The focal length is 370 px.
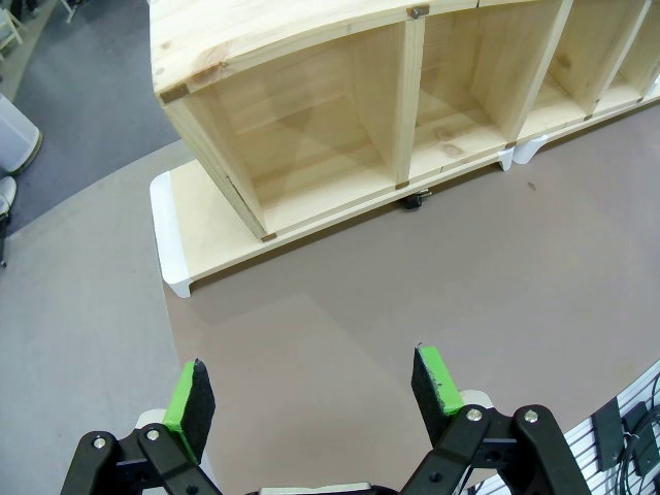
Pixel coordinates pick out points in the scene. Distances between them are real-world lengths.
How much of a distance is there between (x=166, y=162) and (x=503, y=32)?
1.600m

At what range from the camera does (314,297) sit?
51.7cm

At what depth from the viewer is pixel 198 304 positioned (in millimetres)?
535

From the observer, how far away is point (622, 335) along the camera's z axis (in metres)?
0.436

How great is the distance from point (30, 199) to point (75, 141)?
44.4 cm

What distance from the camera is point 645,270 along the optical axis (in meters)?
0.462

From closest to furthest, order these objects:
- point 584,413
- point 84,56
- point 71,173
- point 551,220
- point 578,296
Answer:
point 584,413
point 578,296
point 551,220
point 71,173
point 84,56

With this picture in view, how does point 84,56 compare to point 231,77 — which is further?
point 84,56

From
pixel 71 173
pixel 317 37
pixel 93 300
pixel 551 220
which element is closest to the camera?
pixel 317 37

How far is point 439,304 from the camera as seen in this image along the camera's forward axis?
0.493 metres

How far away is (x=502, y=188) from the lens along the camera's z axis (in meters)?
0.541

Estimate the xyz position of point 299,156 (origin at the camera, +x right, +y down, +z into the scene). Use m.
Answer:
(-0.043, -0.138, 0.521)

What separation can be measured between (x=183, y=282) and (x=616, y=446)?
2.650ft

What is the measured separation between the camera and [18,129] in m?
1.573

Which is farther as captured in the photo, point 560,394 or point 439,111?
point 439,111

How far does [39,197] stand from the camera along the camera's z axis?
1674 millimetres

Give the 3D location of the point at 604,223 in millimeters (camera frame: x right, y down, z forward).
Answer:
(455, -49, 500)

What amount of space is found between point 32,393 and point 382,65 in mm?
1987

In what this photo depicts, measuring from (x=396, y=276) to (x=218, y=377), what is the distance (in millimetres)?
289

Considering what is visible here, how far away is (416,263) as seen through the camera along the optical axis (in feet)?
1.696

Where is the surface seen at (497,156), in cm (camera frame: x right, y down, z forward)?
(24.9, -14.4, 50.5)

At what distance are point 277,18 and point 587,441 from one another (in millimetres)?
773

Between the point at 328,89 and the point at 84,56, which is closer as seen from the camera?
the point at 328,89
